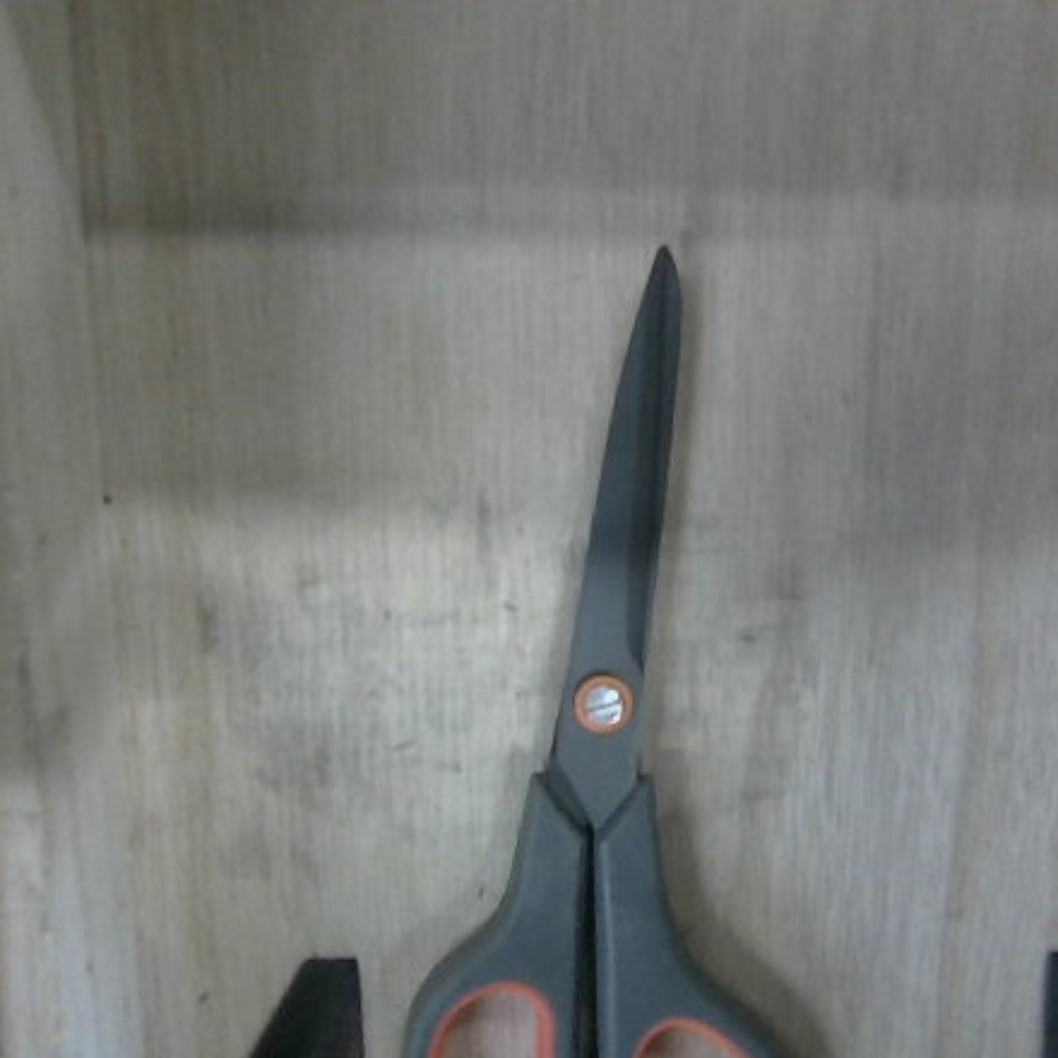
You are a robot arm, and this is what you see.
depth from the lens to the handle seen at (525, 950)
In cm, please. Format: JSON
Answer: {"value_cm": 20.6}
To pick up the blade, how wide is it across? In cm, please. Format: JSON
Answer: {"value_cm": 1.2}
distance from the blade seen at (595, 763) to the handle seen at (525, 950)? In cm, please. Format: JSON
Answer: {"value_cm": 3.8}
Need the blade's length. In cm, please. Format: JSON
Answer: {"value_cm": 9.7}
